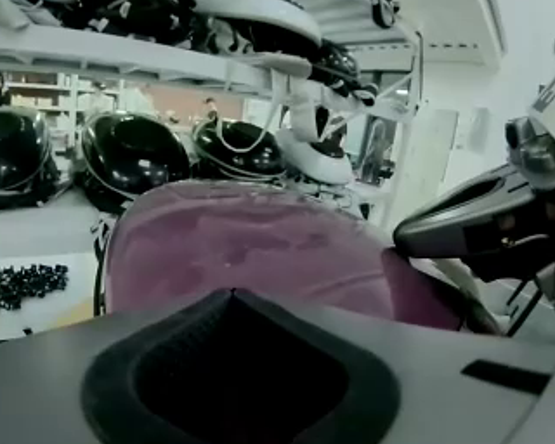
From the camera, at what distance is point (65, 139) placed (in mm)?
3379

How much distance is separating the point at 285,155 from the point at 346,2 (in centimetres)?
70.6

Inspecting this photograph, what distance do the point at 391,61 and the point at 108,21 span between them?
16.917 ft

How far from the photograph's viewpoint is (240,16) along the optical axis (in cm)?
52.6

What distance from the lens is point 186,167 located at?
0.728 m

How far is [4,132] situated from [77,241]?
0.351 metres

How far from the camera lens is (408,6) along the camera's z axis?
2305 mm

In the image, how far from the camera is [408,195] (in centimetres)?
402.0

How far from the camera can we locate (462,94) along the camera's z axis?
336.9 cm

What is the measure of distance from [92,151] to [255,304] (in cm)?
70.6

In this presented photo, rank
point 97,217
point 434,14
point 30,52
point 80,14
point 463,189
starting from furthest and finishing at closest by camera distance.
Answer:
1. point 434,14
2. point 97,217
3. point 80,14
4. point 30,52
5. point 463,189

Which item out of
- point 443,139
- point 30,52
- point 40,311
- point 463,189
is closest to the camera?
point 463,189

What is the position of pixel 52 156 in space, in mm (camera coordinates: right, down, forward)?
(-695, -173, 616)

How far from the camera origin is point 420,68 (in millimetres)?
1214

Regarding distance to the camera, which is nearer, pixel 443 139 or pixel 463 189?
pixel 463 189

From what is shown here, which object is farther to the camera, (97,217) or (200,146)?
(200,146)

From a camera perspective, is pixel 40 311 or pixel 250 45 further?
pixel 40 311

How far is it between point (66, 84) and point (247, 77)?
4842mm

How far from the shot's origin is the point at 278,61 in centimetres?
57.8

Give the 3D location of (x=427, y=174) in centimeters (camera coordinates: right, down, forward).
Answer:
(229.7, -63.5, 381.4)

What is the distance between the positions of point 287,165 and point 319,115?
13.01 inches

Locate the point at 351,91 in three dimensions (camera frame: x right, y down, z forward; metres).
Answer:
(0.277, -0.451, 0.858)

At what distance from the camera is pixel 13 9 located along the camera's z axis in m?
0.201
